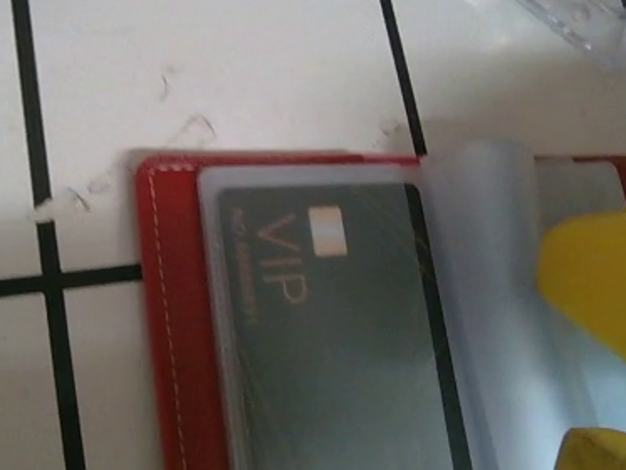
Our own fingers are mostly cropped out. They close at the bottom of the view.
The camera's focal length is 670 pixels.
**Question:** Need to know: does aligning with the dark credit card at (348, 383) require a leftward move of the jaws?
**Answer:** nope

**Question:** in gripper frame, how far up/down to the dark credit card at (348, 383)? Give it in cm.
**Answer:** down 2.4 cm

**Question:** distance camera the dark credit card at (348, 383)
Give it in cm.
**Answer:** roughly 14.3 cm

